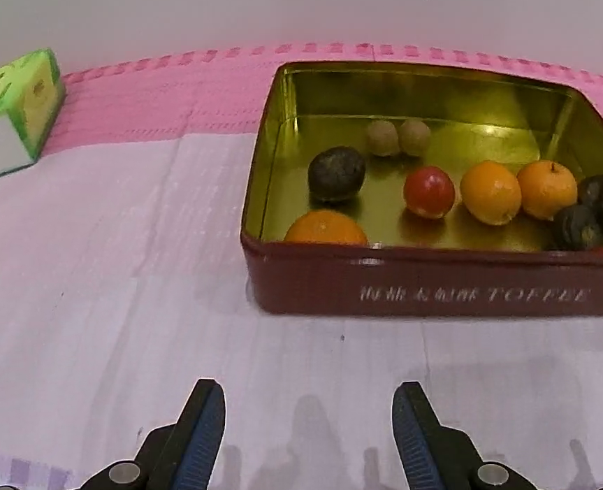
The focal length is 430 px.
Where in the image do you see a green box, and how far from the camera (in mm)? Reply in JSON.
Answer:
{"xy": [1, 120], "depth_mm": 278}

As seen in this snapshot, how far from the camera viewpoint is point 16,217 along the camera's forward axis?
10.75 inches

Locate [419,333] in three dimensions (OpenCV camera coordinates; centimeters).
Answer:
(5.7, 4.2, 19.8)

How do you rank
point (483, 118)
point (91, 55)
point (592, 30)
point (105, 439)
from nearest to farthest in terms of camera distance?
point (105, 439), point (483, 118), point (592, 30), point (91, 55)

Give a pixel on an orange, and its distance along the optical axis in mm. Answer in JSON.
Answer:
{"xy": [327, 228], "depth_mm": 201}

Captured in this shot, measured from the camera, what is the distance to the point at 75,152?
1.042ft

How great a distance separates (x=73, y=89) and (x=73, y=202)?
20.7cm

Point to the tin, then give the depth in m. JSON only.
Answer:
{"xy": [444, 288], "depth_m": 0.184}

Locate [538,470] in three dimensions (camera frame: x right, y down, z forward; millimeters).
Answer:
(104, 97, 148)

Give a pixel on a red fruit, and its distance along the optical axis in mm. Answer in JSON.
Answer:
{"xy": [428, 190], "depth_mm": 228}

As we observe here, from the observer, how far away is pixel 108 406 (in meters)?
0.18

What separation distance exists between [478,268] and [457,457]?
10.9 cm

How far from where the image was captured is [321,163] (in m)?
0.25

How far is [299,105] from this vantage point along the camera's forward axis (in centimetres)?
30.8

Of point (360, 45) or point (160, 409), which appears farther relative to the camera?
point (360, 45)

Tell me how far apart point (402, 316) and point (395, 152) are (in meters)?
0.12

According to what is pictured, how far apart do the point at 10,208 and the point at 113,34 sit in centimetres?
23.2

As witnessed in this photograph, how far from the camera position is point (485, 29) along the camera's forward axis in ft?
1.22

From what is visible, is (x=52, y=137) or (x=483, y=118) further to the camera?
(x=52, y=137)

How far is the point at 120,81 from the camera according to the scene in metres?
0.39

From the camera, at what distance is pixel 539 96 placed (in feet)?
0.92
